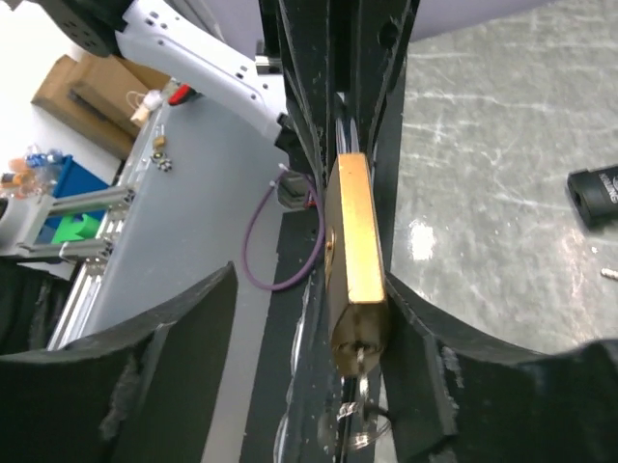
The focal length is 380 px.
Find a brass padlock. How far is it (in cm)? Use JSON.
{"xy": [352, 255], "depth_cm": 10.1}
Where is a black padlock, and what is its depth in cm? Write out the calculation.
Pixel: (593, 188)
Endpoints: (591, 170), (600, 226)
Span in pixels = √((600 − 591)² + (226 − 170)²) = 57 px
Actual span ≈ 5.6 cm
Distance from the camera = focal length × actual span ÷ span in pixels = 380 × 5.6 ÷ 57 = 37.3 cm
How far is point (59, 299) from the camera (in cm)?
86.4
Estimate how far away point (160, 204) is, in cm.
71.7
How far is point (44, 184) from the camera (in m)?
1.778
